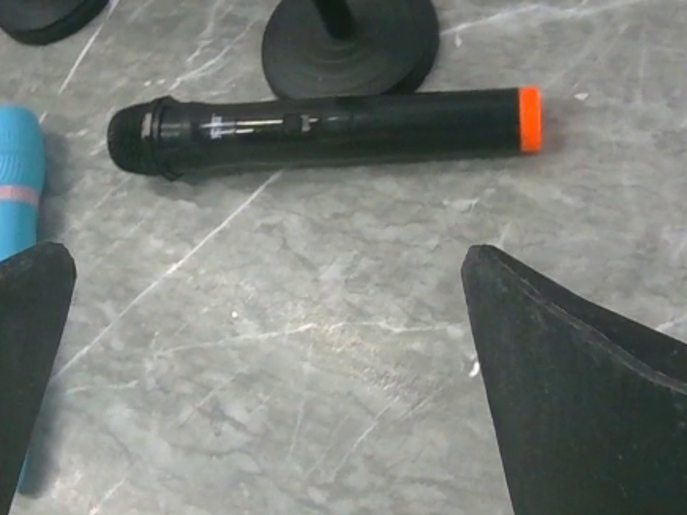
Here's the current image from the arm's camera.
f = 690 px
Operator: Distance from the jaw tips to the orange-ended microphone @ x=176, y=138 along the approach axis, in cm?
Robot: around 18.1 cm
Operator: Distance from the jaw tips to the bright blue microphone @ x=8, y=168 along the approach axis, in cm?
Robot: around 19.5 cm
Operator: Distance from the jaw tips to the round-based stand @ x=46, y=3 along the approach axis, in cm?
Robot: around 34.7 cm
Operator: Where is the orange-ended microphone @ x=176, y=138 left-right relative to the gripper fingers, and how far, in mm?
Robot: left: 58 mm
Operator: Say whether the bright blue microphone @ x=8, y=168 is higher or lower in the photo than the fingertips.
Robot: higher
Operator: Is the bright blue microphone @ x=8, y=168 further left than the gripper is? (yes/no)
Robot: yes
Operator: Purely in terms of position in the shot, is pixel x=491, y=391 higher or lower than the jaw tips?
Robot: lower
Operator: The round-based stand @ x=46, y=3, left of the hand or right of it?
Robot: left
